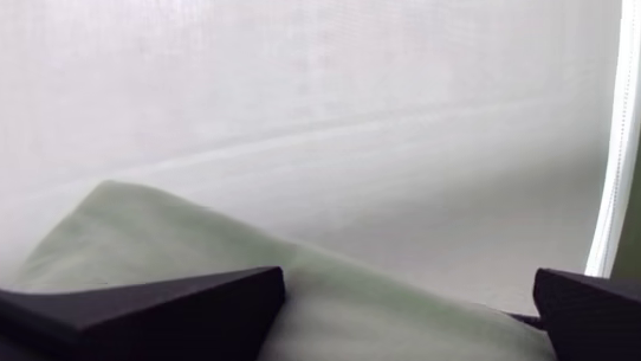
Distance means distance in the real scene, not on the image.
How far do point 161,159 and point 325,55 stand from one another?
16.1 cm

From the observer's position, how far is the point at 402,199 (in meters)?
0.387

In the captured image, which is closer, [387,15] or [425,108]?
[387,15]

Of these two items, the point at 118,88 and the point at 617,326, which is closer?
the point at 617,326

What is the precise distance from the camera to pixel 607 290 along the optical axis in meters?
0.062

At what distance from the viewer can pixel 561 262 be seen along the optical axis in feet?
1.599

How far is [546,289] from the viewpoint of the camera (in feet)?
0.291

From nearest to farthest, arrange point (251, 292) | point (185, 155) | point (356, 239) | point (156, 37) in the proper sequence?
point (251, 292)
point (156, 37)
point (185, 155)
point (356, 239)

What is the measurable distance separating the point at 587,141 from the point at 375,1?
31.2 centimetres

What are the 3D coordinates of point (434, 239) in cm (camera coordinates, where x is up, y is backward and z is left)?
(-6.3, -41.4, -11.9)

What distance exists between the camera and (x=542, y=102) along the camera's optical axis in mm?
373

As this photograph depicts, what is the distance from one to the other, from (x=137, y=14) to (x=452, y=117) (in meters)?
0.291

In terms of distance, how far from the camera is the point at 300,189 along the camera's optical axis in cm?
36.1

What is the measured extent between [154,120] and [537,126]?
373 millimetres

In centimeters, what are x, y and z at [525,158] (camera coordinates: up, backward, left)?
(2.5, -39.8, -22.0)

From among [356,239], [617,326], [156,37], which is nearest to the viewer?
[617,326]

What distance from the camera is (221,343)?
80 millimetres

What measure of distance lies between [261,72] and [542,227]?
1.236 feet

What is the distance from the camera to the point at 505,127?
0.377m

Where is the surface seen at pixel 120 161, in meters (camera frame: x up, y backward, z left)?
(0.015, -0.317, 0.173)

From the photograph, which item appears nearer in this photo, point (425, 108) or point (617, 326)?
point (617, 326)

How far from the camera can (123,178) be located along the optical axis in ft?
1.058

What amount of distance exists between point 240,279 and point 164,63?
0.846 feet
